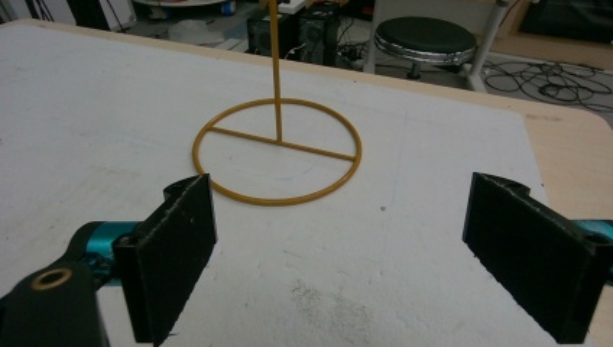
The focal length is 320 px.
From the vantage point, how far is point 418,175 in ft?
0.902

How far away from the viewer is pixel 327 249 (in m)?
0.217

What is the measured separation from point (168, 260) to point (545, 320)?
0.282ft

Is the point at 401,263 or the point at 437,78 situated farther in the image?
the point at 437,78

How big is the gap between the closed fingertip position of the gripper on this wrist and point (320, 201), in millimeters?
138

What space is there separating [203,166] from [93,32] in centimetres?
43.5

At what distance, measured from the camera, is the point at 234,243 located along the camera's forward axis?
0.219 m

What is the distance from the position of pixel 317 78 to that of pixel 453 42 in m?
0.748

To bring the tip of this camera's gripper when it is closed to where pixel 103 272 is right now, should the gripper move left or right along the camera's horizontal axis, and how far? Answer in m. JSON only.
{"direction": "left", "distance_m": 0.052}

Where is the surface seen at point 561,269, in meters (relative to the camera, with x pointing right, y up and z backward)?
(0.053, -0.020, -0.065)

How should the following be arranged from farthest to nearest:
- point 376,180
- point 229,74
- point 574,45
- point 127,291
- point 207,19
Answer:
point 207,19 > point 574,45 > point 229,74 > point 376,180 > point 127,291

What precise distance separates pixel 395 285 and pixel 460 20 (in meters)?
1.773

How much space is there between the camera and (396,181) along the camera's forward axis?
10.59 inches

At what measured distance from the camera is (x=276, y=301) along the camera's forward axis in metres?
0.189

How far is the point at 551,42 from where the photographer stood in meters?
1.995

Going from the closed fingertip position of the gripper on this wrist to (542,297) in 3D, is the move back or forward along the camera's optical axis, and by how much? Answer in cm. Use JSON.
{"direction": "back", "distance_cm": 4.2}

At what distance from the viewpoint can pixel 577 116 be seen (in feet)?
1.288

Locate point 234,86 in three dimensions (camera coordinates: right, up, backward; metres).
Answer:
(-0.088, 0.107, -0.388)

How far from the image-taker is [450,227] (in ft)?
0.766

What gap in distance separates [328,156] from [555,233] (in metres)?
0.228

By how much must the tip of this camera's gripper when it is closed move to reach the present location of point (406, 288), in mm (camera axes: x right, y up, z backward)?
(55, -66, -85)

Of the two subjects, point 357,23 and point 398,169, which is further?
point 357,23

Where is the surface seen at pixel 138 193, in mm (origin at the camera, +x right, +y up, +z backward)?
(-135, -16, -251)

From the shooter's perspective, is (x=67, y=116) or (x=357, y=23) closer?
(x=67, y=116)

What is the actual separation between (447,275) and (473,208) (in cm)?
12.9

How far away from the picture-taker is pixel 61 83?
38.5 centimetres

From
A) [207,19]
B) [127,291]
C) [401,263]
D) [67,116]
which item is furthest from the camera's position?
[207,19]
